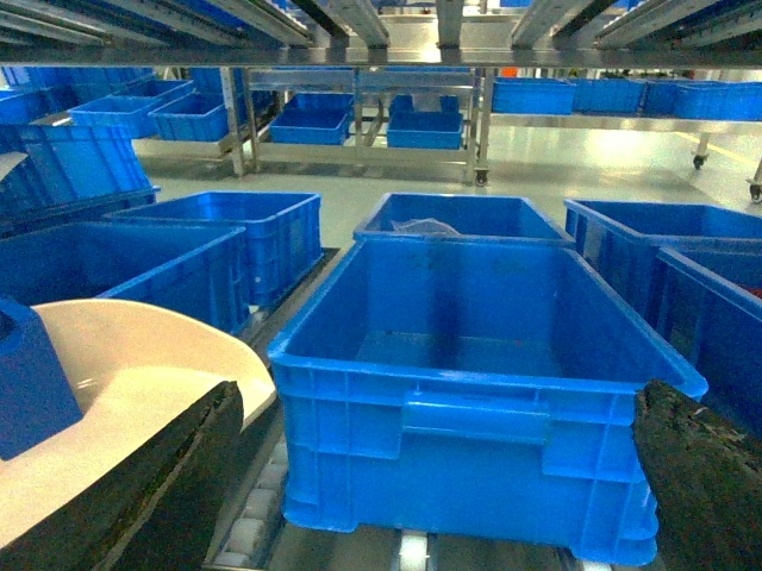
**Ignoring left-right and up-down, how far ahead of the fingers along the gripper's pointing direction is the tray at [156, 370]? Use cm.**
19.3 centimetres

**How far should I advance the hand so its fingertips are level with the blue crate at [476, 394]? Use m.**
0.180 metres

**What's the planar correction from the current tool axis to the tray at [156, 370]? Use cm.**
left by 18.1 centimetres, then down by 14.9 centimetres

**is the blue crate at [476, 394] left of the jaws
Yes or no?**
no

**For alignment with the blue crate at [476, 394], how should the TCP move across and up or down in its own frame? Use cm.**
right by 5.0 centimetres, then down by 15.7 centimetres

